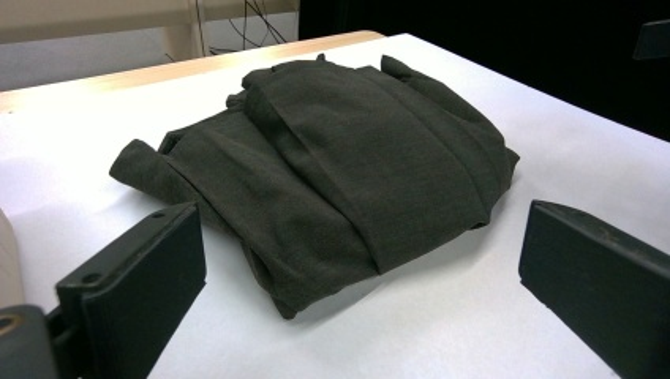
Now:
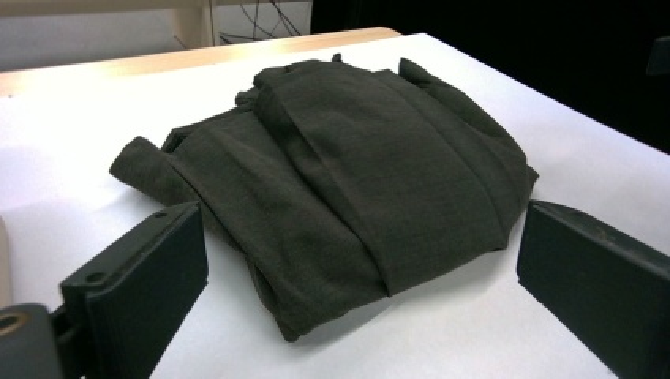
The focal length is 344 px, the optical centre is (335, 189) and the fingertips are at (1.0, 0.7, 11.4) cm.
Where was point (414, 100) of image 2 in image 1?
[395, 91]
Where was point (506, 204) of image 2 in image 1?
[486, 182]
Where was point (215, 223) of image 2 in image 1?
[211, 212]
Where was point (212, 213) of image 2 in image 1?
[208, 204]
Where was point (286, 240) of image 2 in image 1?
[279, 224]
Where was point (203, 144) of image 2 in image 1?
[197, 143]
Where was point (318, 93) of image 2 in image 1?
[303, 90]
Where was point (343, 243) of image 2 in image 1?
[333, 224]
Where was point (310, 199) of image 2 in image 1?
[300, 187]
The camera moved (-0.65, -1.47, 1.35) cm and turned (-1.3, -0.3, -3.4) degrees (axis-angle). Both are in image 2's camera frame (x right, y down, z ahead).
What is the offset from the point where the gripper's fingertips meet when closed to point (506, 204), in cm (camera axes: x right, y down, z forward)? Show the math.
Same point in image 1: (486, 182)
Lens distortion: small
Without the rotation = (486, 182) rotated by (1.3, 0.3, 3.4) degrees = (489, 183)
Shift in y = 183 - 204 = -21 px
Pixels from centre = 183 - 189 = -6 px
Depth = (focal length * move down - pixels from centre * move ahead) / shift = (344 * (-1.47) - (-6) * 1.35) / (-21) = (-505.68 - (-8.1)) / (-21) = -497.58 / (-21) = 23.7 cm
Right of the camera = (x - centre x) * depth / focal length = (506 - 335) * 23.7 / 344 = 11.8 cm
Down from the camera = (y - centre y) * depth / focal length = (204 - 189) * 23.7 / 344 = 1.0 cm
From the fingertips = (right, down, depth) - fingertips = (11.8, 1.0, 23.7) - (1.0, 0.7, 11.4) = (10.8, 0.3, 12.3) cm
Between the fingers? no
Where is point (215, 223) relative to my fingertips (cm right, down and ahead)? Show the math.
Same point in image 1: (211, 212)
Lens distortion: small
Without the rotation = (211, 212) rotated by (1.3, 0.3, 3.4) degrees = (212, 197)
Shift in y = 197 - 223 = -26 px
Pixels from centre = 197 - 189 = 8 px
Depth = (focal length * move down - pixels from centre * move ahead) / shift = (344 * (-1.47) - 8 * 1.35) / (-26) = (-505.68 - 10.8) / (-26) = -516.48 / (-26) = 19.9 cm
Right of the camera = (x - centre x) * depth / focal length = (215 - 335) * 19.9 / 344 = -6.9 cm
Down from the camera = (y - centre y) * depth / focal length = (223 - 189) * 19.9 / 344 = 2.0 cm
From the fingertips = (right, down, depth) - fingertips = (-6.9, 2.0, 19.9) - (1.0, 0.7, 11.4) = (-7.9, 1.3, 8.5) cm
Between the fingers? no
